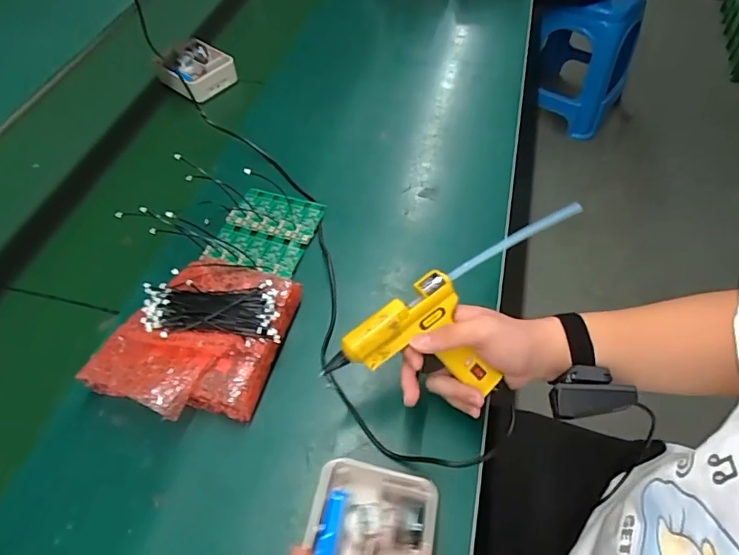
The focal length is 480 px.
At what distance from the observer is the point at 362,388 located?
1.773 ft

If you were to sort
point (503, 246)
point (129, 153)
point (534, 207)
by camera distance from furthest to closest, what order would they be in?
point (534, 207) → point (129, 153) → point (503, 246)

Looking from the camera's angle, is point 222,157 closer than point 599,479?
No

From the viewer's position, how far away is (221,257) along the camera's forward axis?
613 mm

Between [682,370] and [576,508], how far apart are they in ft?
0.703

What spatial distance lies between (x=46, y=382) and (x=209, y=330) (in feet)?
0.748

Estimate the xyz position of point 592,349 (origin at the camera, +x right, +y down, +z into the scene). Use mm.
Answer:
(210, 67, 451)

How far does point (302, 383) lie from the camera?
52.6 cm

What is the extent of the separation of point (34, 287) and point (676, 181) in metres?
2.065

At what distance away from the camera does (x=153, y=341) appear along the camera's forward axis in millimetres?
503

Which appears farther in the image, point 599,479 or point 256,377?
point 599,479

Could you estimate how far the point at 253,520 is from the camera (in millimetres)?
452

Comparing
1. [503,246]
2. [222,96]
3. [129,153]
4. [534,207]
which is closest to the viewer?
[503,246]

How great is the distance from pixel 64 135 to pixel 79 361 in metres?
0.420

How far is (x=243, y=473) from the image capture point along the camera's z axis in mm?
474

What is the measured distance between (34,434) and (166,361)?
0.189 metres

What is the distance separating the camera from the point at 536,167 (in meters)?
1.738

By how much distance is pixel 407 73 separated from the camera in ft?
2.787

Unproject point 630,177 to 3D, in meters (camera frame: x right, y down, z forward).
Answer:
(1.009, -0.388, 1.850)

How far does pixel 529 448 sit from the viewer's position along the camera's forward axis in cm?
58.6

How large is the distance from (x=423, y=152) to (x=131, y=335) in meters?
0.482

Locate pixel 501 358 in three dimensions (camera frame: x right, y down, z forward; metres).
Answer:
(0.122, 0.075, 0.444)

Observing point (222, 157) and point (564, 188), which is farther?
point (564, 188)
